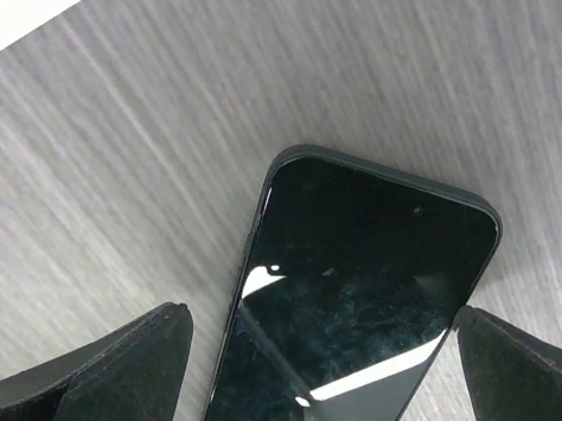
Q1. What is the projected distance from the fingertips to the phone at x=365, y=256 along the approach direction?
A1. 9 mm

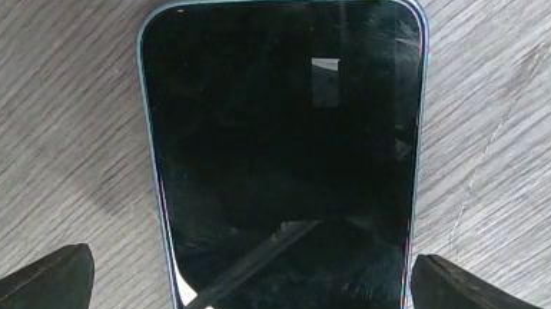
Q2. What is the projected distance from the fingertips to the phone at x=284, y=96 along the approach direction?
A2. 29 mm

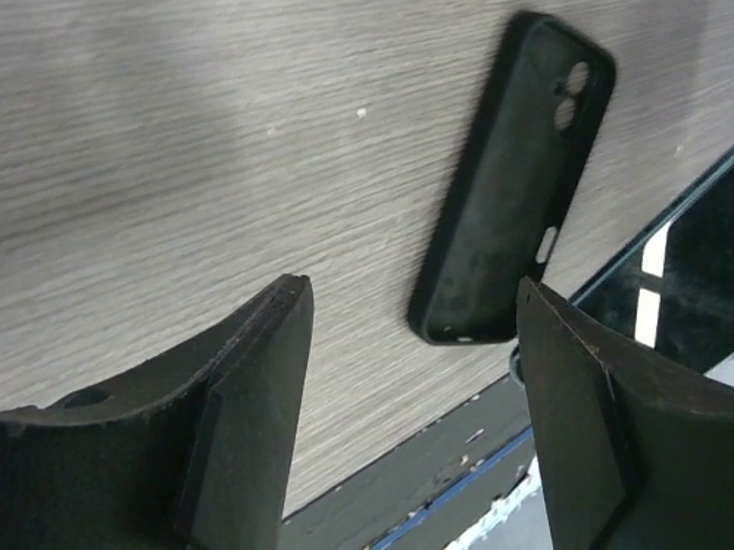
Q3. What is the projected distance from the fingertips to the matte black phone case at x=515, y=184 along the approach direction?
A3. 102 mm

